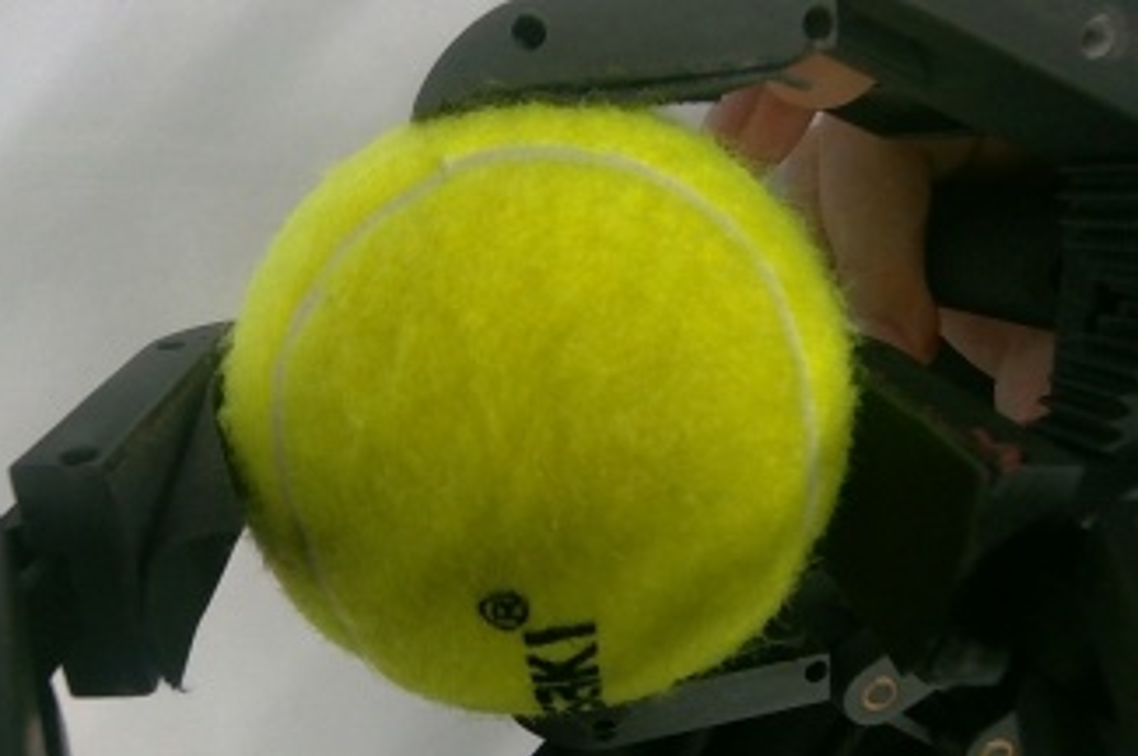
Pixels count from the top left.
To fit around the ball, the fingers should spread 6.8 cm.
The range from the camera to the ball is 7.3 cm.
